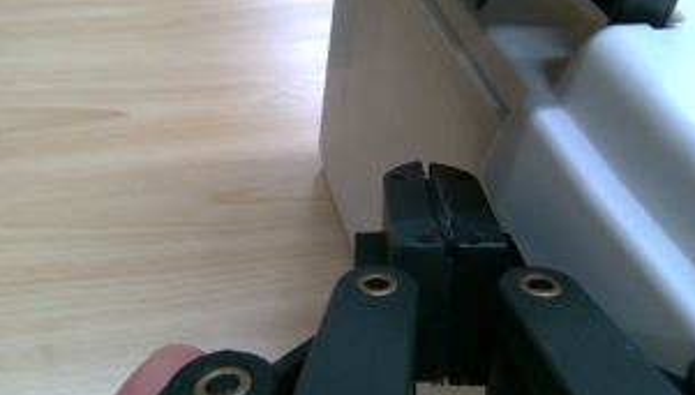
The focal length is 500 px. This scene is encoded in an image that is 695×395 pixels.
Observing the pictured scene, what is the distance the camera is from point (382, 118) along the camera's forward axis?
162 mm

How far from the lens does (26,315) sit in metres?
0.173

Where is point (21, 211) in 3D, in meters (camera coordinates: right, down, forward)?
(-0.124, 0.005, 0.197)

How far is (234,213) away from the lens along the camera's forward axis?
0.211m

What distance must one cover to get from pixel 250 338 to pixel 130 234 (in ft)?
0.209

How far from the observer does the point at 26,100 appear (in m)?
0.231

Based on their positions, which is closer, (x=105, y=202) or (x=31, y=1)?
(x=105, y=202)

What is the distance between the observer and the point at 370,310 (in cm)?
6.8

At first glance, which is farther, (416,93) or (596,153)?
(416,93)

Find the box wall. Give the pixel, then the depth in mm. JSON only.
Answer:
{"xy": [384, 95], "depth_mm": 156}

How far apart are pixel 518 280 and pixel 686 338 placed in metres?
0.022

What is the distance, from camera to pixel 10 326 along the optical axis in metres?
0.170

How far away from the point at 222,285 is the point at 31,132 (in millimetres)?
112

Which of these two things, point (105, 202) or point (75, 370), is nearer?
point (75, 370)

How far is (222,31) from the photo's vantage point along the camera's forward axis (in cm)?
28.6

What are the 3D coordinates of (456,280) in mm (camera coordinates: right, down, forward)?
(18, 13, 80)

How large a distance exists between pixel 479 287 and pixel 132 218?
16.2cm

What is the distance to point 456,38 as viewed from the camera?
4.00 inches
